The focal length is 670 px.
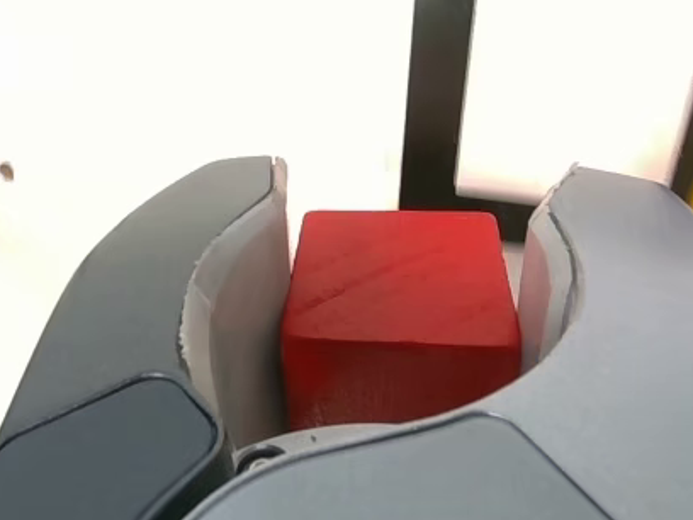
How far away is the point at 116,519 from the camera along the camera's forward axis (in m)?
0.061

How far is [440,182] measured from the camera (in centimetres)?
22.1

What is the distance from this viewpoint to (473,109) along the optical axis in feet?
0.678

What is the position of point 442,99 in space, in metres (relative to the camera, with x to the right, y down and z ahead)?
(0.029, -0.050, 0.207)

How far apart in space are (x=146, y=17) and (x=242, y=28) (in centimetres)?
3.5

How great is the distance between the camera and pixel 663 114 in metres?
0.195

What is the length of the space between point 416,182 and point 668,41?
82mm

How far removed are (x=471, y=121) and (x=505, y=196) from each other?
0.027 meters

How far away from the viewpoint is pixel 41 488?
64 millimetres

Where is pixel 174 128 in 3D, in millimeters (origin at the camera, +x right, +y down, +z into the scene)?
(-63, -48, 234)

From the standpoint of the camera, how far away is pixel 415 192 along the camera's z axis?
0.225 meters

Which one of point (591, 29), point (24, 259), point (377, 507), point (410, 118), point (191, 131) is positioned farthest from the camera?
point (24, 259)

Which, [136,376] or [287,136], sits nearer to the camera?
[136,376]

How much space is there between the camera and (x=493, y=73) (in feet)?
0.656

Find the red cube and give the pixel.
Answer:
(394, 311)

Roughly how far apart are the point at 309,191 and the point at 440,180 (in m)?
0.046

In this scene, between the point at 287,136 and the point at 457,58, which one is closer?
the point at 457,58

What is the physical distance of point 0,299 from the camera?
30.1 cm
